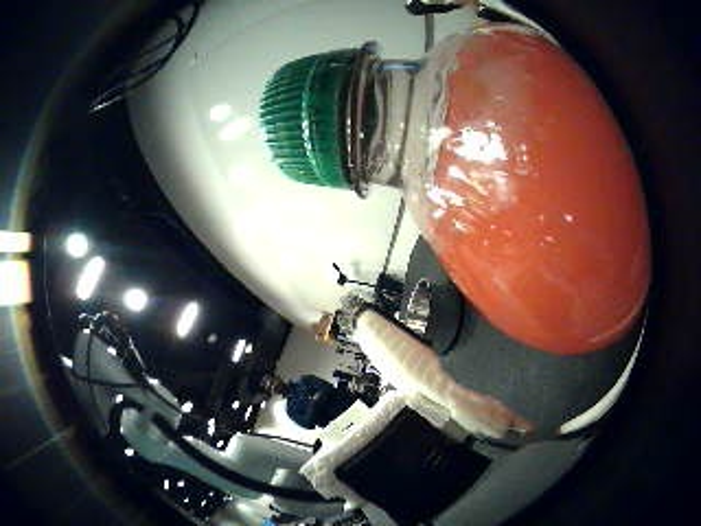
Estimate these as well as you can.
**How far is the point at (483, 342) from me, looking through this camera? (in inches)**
Roughly 8.0 inches from the viewpoint.

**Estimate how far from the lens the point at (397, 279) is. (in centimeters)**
Looks like 145.6 centimeters.

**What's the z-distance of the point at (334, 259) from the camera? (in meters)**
Close to 1.537 meters.

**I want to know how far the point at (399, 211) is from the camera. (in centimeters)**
91.3 centimeters or so.

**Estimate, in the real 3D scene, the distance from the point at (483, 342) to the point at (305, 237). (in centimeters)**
I get 138.5 centimeters.

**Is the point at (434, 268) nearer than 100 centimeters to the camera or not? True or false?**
true

